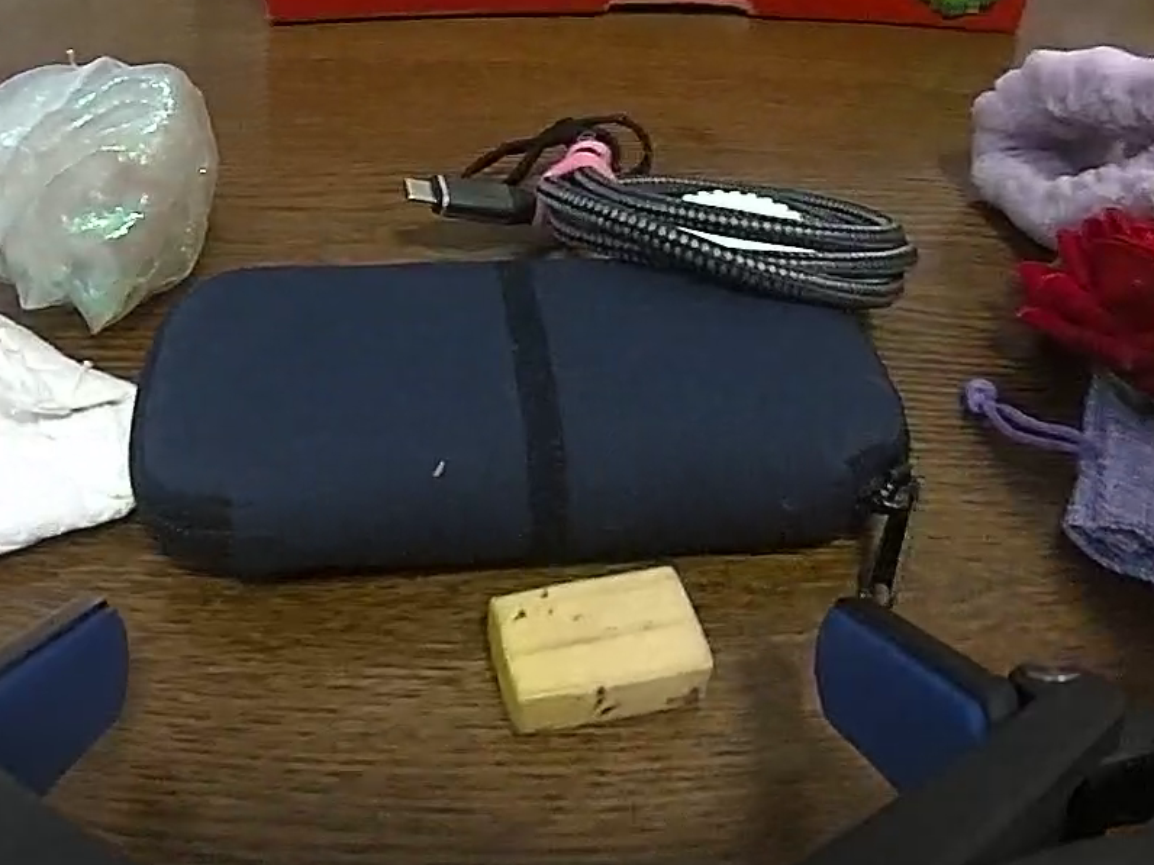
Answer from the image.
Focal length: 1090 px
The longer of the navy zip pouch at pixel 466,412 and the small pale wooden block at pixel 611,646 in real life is the navy zip pouch.
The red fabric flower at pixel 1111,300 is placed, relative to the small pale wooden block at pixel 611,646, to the right in this shot.
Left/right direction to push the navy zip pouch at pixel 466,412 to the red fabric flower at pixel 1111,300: right.
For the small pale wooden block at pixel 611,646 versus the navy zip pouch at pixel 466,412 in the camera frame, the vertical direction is down.
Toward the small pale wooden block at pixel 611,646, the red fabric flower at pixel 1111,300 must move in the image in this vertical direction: down.
